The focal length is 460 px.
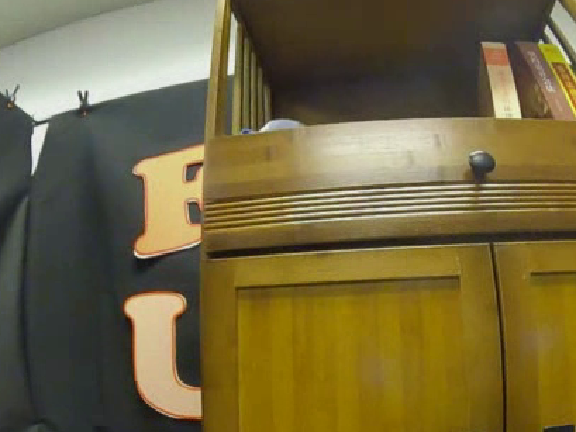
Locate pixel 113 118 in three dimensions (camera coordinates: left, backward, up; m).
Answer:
(0.511, -1.263, 0.353)

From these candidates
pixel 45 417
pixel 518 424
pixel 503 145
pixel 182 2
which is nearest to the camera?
pixel 518 424

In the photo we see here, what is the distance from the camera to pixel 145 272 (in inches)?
39.31

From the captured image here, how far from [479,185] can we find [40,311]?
99.7 cm

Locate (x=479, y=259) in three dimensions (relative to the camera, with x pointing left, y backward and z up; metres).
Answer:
(-0.181, -0.398, -0.040)

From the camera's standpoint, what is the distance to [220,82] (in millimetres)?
591

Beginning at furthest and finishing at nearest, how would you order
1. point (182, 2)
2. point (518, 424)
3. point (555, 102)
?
point (182, 2) → point (555, 102) → point (518, 424)

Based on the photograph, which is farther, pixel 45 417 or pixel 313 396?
pixel 45 417

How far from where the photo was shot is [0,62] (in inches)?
90.77

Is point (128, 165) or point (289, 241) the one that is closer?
point (289, 241)

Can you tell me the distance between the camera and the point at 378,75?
0.984 metres

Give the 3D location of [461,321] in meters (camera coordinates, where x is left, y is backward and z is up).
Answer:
(-0.160, -0.379, -0.103)

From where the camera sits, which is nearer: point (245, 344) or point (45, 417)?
point (245, 344)

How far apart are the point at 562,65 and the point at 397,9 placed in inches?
12.69

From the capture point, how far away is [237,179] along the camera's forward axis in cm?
48.3

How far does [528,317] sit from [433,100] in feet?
2.325

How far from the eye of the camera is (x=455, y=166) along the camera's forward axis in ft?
1.453

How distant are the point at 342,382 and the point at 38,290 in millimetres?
902

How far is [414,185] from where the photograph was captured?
44.0 centimetres

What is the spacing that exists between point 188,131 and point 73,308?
1.956ft

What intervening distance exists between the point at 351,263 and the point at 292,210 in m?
0.086

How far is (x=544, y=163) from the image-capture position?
0.425 metres

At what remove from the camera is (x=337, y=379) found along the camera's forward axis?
0.376 m
